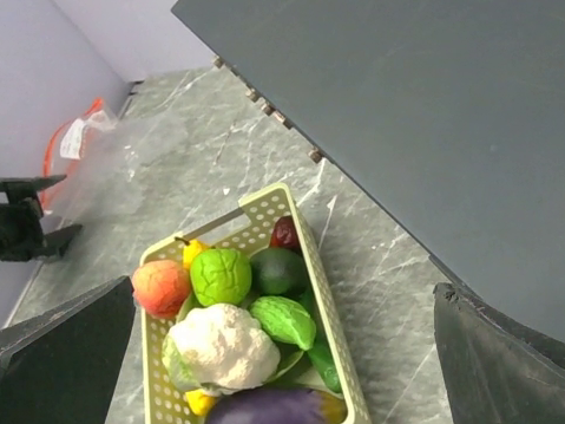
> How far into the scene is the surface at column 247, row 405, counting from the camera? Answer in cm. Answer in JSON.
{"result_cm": 48.0}
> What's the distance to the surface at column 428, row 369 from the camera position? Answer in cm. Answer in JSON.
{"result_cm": 49.0}
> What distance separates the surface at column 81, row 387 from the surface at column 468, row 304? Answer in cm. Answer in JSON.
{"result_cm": 9.1}
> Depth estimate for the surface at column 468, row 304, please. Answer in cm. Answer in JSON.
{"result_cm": 11.8}
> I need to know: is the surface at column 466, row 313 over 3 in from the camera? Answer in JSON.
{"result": true}
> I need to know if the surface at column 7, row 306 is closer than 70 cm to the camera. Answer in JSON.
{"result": false}
